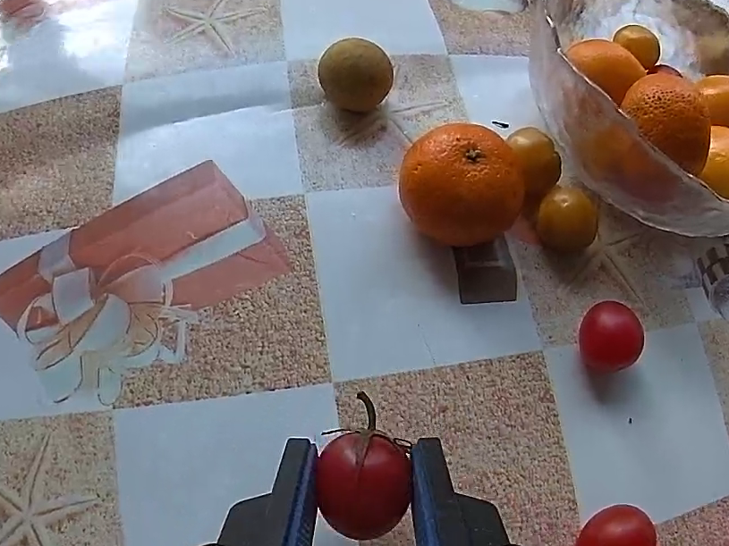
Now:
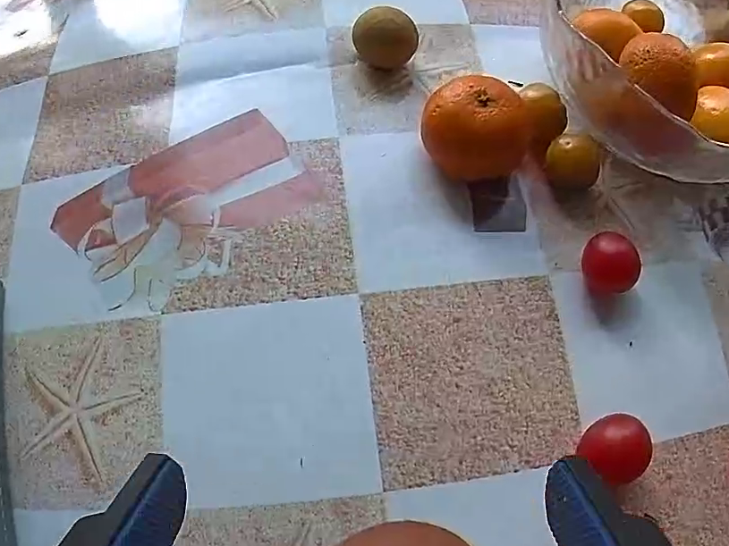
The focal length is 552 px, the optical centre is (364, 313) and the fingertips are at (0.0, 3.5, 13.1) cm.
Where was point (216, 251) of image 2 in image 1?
[170, 334]
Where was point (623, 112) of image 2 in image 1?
[624, 162]
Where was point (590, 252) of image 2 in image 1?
[588, 326]
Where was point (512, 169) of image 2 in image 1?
[502, 230]
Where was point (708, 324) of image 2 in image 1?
[709, 391]
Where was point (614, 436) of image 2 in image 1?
[618, 531]
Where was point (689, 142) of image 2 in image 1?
[698, 200]
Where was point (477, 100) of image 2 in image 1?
[465, 156]
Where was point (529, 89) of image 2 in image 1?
[518, 135]
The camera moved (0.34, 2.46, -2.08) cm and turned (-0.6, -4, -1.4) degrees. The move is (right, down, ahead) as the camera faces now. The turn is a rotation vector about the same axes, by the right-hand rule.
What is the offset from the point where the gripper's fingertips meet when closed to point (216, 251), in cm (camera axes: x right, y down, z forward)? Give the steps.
Same point in image 1: (170, 334)
Lens distortion: small
Without the rotation = (170, 334) rotated by (0.6, 4, 1.4) degrees = (212, 324)
Shift in y = 324 − 251 = 73 px
Pixels from centre = 324 − 313 = 11 px
Depth = (focal length × move down − pixels from centre × move ahead) ÷ shift = (552 × 2.46 − 11 × (-2.08)) ÷ 73 = (1357.92 − (-22.88)) ÷ 73 = 1380.8 ÷ 73 = 18.9 cm
Right of the camera ≈ -5.2 cm
Down from the camera ≈ -2.2 cm
Offset = (right, down, depth) − fingertips = (-5.2, -2.2, 18.9) − (0.0, 3.5, 13.1) = (-5.2, -5.7, 5.8) cm
Between the fingers? no
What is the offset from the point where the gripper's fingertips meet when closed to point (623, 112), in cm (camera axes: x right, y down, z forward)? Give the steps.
Same point in image 1: (624, 162)
Lens distortion: too large to triangulate
Depth ≈ 16.4 cm
Right of the camera ≈ 8.8 cm
Down from the camera ≈ -6.8 cm
Offset = (right, down, depth) − fingertips = (8.8, -6.8, 16.4) − (0.0, 3.5, 13.1) = (8.8, -10.3, 3.3) cm
Between the fingers? no
